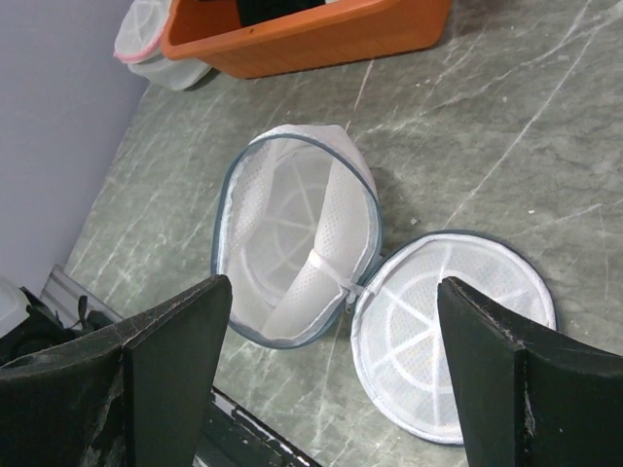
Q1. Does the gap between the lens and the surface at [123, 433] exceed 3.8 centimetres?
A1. yes

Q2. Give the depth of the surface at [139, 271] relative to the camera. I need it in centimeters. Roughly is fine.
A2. 62 centimetres

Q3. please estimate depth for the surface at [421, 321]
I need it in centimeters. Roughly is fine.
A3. 32 centimetres

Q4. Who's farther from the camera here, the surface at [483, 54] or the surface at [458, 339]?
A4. the surface at [483, 54]

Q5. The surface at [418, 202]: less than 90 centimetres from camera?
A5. yes

